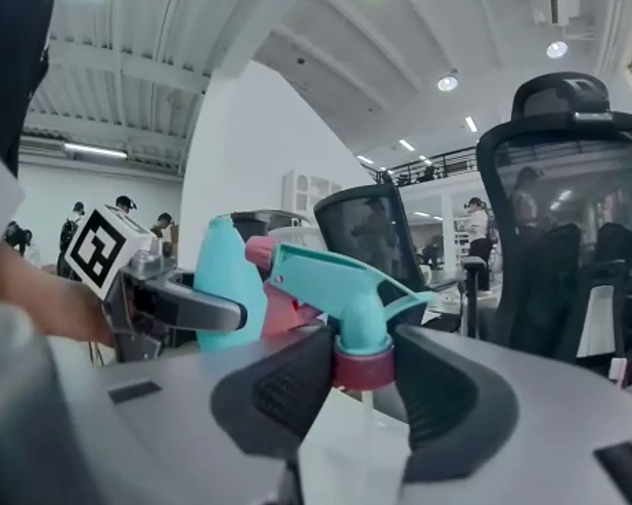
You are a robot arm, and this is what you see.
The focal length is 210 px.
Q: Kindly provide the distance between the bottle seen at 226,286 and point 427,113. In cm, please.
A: 651
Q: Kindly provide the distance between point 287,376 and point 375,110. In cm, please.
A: 703
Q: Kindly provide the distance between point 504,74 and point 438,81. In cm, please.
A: 178
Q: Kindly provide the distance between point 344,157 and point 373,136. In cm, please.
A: 310
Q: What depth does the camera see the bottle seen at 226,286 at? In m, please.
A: 0.19
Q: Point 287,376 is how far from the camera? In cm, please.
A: 8
